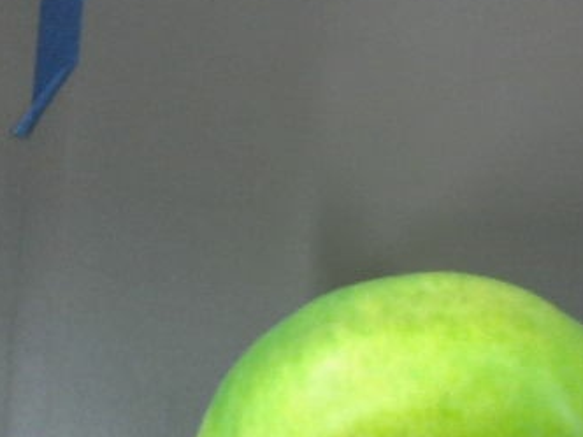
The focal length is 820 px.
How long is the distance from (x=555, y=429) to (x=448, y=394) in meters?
0.02

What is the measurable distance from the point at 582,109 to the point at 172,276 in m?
0.10

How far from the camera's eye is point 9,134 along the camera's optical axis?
0.20m

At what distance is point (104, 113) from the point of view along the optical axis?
198 mm

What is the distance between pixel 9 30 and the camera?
0.20 m

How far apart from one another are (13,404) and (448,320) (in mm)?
125

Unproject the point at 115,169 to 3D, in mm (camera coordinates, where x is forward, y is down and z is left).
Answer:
(199, -12, 42)

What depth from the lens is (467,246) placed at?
0.633 feet

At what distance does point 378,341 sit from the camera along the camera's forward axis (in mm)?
124

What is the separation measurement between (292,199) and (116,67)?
0.171ft

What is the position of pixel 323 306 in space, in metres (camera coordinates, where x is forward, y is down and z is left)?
(0.140, 0.015, -0.006)

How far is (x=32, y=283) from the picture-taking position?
0.20m

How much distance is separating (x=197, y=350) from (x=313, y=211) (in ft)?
0.14

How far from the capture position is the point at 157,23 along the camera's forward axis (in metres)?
0.20

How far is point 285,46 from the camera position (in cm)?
19.3

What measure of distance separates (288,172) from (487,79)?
0.05 m

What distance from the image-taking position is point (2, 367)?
8.10 inches

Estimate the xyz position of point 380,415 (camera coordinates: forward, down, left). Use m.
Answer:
(0.116, 0.028, -0.013)
